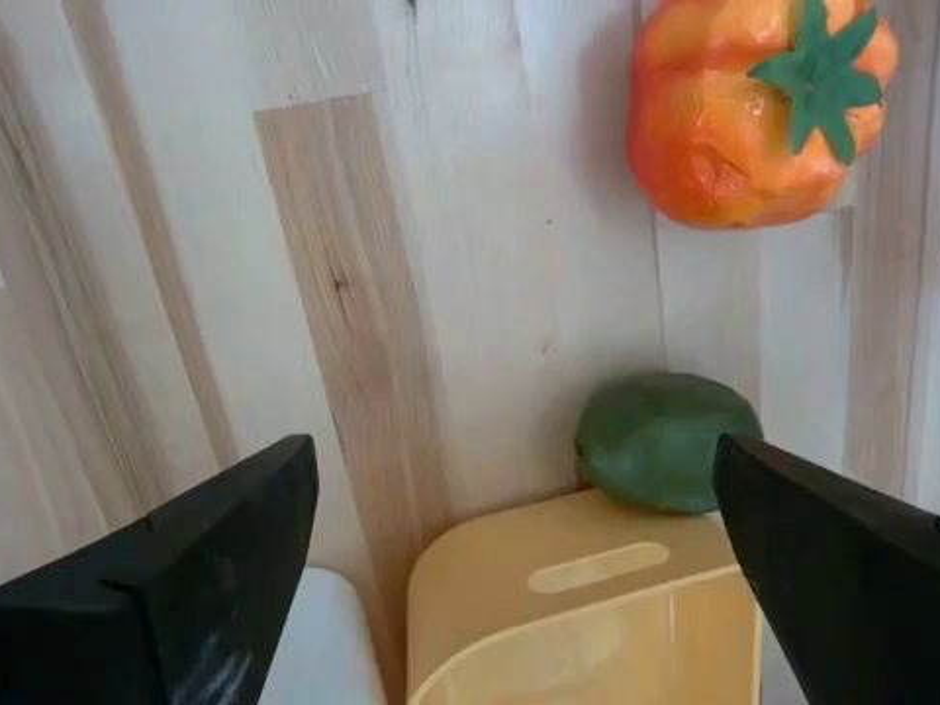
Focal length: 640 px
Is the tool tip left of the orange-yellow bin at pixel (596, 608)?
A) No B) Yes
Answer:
B) Yes
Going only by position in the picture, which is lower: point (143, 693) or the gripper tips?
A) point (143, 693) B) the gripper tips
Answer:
A) point (143, 693)
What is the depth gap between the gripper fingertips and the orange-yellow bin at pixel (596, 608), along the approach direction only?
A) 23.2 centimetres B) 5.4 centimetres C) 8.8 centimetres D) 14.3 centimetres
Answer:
B) 5.4 centimetres
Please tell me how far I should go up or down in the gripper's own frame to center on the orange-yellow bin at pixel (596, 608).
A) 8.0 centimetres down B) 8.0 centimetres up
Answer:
A) 8.0 centimetres down
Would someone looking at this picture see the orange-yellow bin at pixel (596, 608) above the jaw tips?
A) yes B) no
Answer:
B) no
